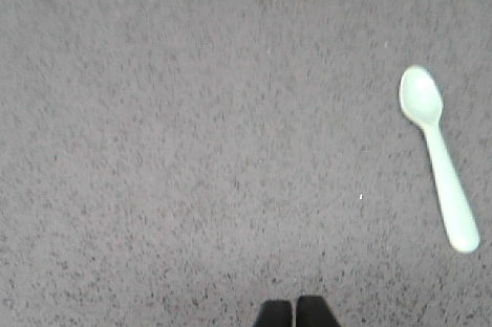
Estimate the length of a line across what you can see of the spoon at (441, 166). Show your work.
Actual size ≈ 15.6 cm
Edges: (409, 68), (470, 251)
Size in the image = √((470 − 409)² + (251 − 68)²) = 193 px
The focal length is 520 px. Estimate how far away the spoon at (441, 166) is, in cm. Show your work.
Distance from the camera = focal length × actual size ÷ size in the image = 520 × 15.6 ÷ 193 = 42.0 cm
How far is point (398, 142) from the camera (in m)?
0.411
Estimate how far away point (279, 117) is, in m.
0.422
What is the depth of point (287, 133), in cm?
41.6
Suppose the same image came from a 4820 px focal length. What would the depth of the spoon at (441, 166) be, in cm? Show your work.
Distance from the camera = focal length × actual size ÷ size in the image = 4820 × 15.6 ÷ 193 = 389.6 cm
